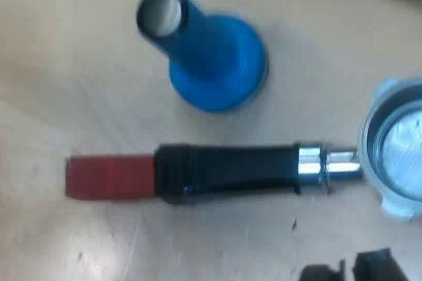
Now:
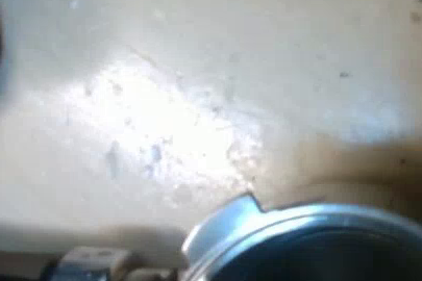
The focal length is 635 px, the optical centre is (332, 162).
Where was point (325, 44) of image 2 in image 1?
[412, 56]
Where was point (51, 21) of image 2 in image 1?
[293, 57]
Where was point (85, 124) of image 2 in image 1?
[305, 99]
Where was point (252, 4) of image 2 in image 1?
[381, 44]
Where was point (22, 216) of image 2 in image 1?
[272, 143]
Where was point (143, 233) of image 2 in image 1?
[330, 145]
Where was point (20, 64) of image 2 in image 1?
[277, 76]
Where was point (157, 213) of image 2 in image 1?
[337, 135]
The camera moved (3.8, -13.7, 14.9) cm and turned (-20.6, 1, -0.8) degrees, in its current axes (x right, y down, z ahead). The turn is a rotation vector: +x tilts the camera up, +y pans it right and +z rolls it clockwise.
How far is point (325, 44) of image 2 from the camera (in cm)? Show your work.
Same point in image 1: (412, 56)
Lens distortion: small
Corrected for the turn = (412, 56) rotated by (20.6, -1, 0.8) degrees = (414, -204)
Parallax in y = -204 - 44 = -248 px
Pixels from centre = -204 - 162 = -366 px
Depth = (focal length * move down - pixels from centre * move ahead) / parallax = (635 * (-13.7) - (-366) * 14.9) / (-248) = (-8699.5 - (-5453.4)) / (-248) = -3246.1 / (-248) = 13.1 cm
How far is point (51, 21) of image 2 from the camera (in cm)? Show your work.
Same point in image 1: (293, 57)
Lens distortion: small
Corrected for the turn = (293, 57) rotated by (20.6, -1, 0.8) degrees = (279, -206)
Parallax in x = 279 - 51 = 228 px
Pixels from centre = 279 - 332 = -53 px
Depth = (focal length * move right - pixels from centre * move ahead) / parallax = (635 * 3.8 - (-53) * 14.9) / 228 = (2413 - (-789.7)) / 228 = 3202.7 / 228 = 14.0 cm
